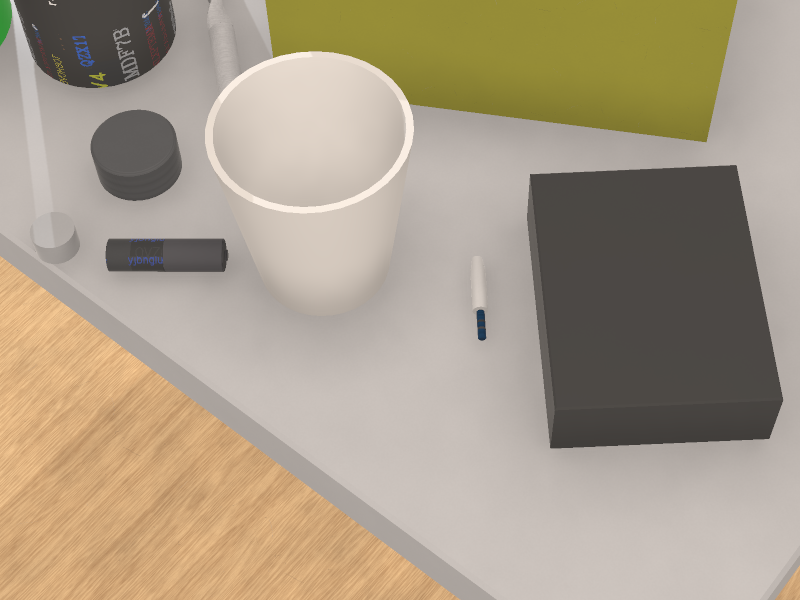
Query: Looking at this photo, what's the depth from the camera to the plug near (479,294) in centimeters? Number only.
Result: 65.2
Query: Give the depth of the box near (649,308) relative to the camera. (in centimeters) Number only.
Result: 61.5
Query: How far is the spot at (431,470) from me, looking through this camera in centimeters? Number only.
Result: 61.5
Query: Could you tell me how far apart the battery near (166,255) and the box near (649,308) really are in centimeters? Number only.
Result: 20.4
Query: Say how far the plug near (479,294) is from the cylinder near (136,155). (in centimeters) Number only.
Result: 16.4
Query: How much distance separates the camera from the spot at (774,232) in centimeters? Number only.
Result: 67.4
